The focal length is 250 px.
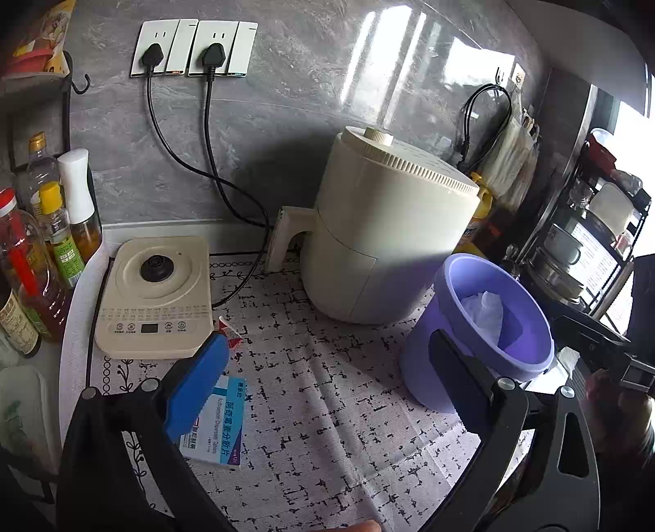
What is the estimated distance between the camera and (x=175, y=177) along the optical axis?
33.7 centimetres

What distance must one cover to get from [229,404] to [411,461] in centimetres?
23.3

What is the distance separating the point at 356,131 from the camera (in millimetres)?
315

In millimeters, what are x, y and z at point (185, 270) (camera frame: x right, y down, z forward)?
(-214, 12, 339)

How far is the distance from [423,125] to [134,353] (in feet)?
2.04

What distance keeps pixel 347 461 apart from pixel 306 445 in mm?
52

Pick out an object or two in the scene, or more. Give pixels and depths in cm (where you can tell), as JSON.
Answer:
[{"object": "cream air fryer", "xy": [385, 237], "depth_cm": 28.4}, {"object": "blue-and-white medicine box", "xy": [223, 424], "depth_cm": 21.8}, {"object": "induction plate", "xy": [158, 294], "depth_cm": 29.2}, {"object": "small red-and-white wrapper", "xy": [229, 333]}, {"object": "mat", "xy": [327, 409], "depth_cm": 27.0}]

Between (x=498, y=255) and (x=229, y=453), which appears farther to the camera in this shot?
(x=498, y=255)

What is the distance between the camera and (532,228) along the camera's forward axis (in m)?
0.60

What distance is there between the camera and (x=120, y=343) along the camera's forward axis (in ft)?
0.71

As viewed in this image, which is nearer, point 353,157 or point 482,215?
point 353,157

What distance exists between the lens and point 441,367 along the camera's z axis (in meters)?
0.09

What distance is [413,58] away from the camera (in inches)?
13.08

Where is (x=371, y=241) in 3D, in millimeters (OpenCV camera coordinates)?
(52, -24, 290)

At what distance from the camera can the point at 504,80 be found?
0.40 metres

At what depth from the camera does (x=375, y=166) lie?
0.24 meters

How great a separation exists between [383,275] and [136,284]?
350 mm

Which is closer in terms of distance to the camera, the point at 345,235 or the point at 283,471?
the point at 283,471
